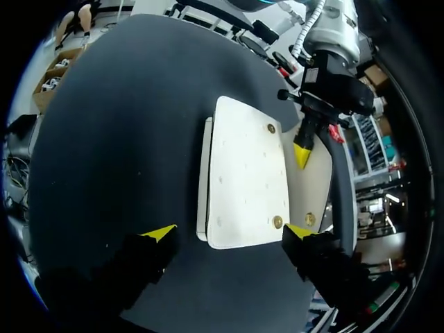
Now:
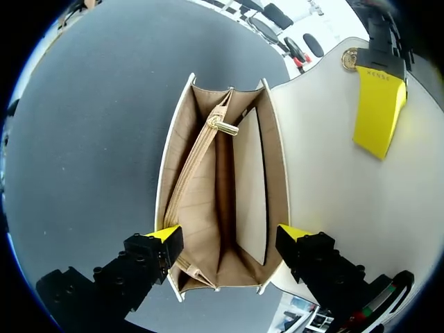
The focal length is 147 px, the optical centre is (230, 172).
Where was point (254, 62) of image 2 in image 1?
[265, 85]
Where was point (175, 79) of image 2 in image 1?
hidden
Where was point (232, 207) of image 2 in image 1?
hidden
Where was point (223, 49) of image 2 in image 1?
[244, 76]
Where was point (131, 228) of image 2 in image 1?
hidden
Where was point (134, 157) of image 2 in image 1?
hidden
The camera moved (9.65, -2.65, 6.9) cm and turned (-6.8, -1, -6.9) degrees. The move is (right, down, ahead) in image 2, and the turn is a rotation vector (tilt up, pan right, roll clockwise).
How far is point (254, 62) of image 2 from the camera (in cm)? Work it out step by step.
Same point in image 1: (265, 85)
Lens distortion: too large to triangulate
Depth ≈ 30.8 cm
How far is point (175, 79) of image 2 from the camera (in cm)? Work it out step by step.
Same point in image 1: hidden, so can't triangulate
Depth ≈ 18.6 cm
